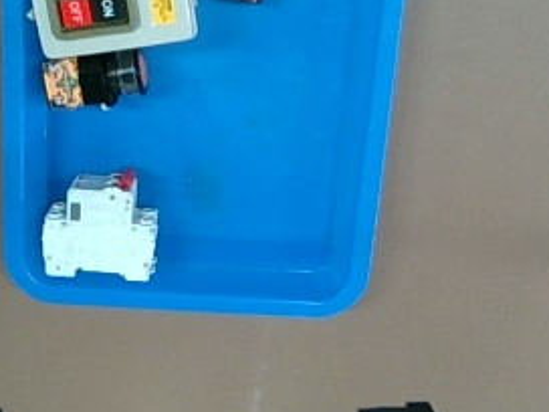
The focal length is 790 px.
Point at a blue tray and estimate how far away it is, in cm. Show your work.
Location: (257, 132)
Opposite edges: (3, 55), (392, 83)
Size in pixels = sqrt((392 - 3)**2 + (83 - 55)**2) = 390 px
Real size ~ 26.1 cm
Distance from the camera = focal length * real size / size in pixels = 790 * 26.1 / 390 = 52.9 cm
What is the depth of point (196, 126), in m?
0.566
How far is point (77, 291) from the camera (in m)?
0.566
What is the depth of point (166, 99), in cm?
56.0
